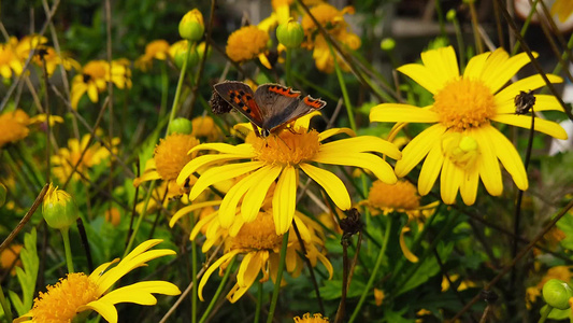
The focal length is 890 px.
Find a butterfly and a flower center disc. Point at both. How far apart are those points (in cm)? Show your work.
Butterfly: at (263, 104), depth ≈ 21.6 cm
Flower center disc: at (287, 148), depth ≈ 21.9 cm
Offset in the image plane ≈ 1.2 cm
Depth offset = 21.9 - 21.6 = 0.3 cm
Straight-line distance = √(offset in the image plane² + depth offset²) = √(1.2² + 0.3²) = 1.2 cm
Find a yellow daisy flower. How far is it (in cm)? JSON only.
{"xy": [287, 168], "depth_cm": 21.9}
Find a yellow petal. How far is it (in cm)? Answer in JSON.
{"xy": [360, 163], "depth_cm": 20.9}
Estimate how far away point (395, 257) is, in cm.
26.3
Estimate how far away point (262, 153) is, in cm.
22.2
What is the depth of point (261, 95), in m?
0.215
